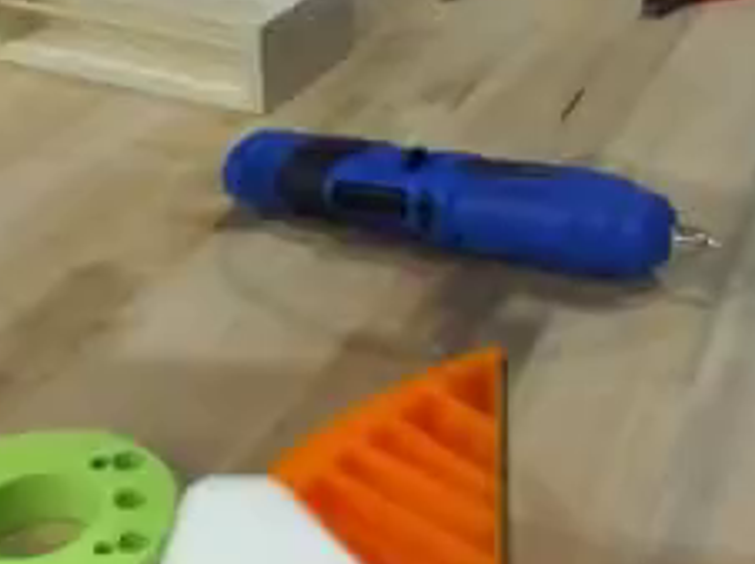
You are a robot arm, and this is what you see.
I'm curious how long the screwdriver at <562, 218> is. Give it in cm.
22.7 cm.

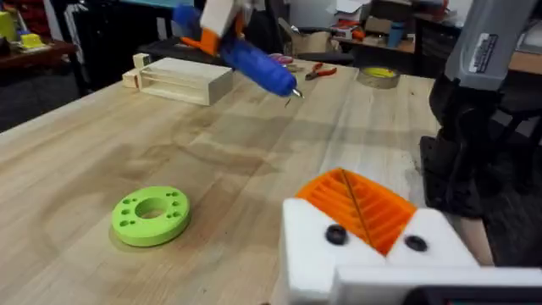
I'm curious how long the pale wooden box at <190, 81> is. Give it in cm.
21.2 cm.

